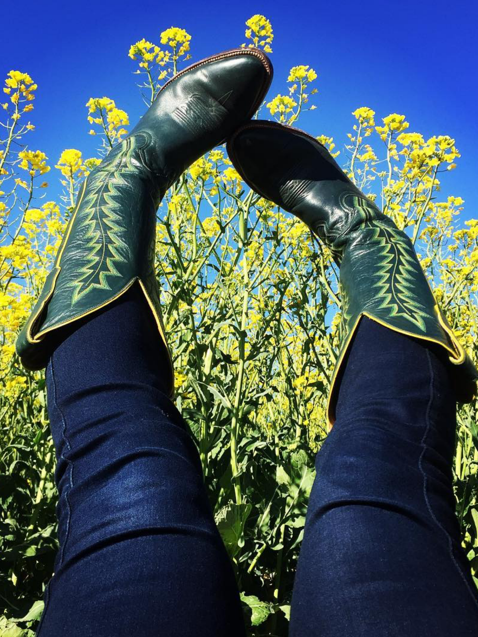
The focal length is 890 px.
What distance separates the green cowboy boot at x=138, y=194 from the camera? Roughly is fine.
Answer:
93 centimetres
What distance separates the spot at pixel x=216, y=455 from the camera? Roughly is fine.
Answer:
116 centimetres
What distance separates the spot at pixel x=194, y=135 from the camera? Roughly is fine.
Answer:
107 centimetres
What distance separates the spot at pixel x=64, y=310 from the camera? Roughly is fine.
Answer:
77 centimetres
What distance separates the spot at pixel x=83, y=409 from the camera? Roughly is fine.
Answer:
70 centimetres
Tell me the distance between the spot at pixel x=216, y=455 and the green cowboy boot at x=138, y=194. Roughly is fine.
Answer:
39 centimetres
